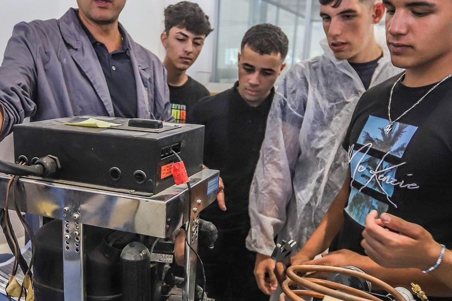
Q1. how long is the black control box at (113, 151)
I need it in cm. No need to be exact.
A1. 32

